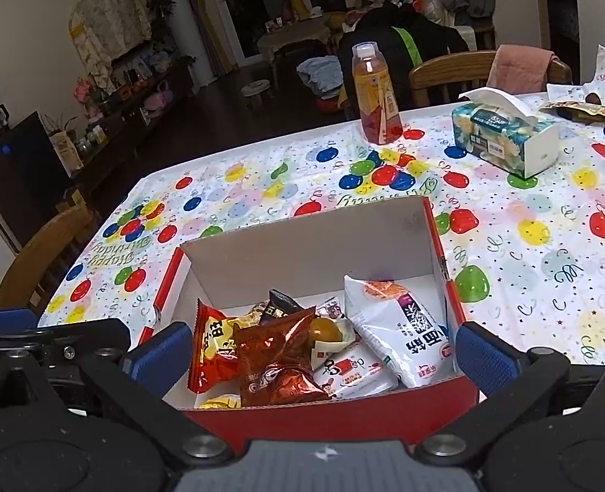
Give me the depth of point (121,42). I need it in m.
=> 3.45
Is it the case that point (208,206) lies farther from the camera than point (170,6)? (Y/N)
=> N
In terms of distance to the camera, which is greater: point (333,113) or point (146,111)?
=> point (146,111)
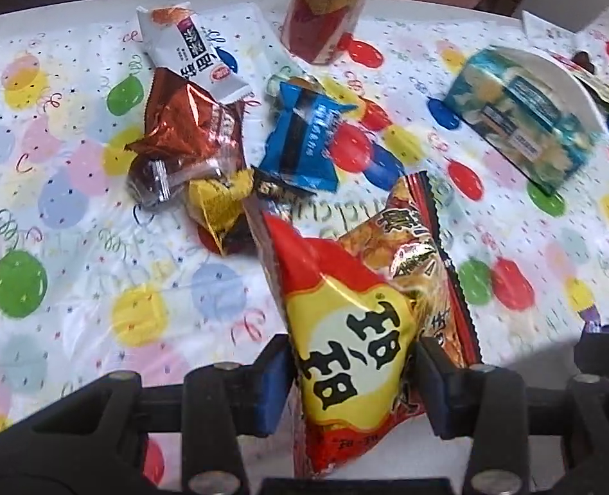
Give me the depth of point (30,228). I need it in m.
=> 0.32
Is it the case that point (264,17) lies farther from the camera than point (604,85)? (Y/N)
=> N
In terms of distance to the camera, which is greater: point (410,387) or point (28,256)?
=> point (28,256)
